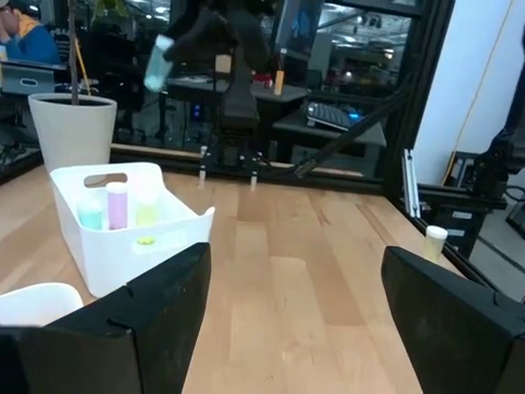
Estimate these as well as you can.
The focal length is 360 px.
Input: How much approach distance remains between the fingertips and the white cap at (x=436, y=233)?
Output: 33.7 cm
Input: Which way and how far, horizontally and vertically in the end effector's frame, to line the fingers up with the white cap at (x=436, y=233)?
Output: Right 21.8 cm, down 14.9 cm
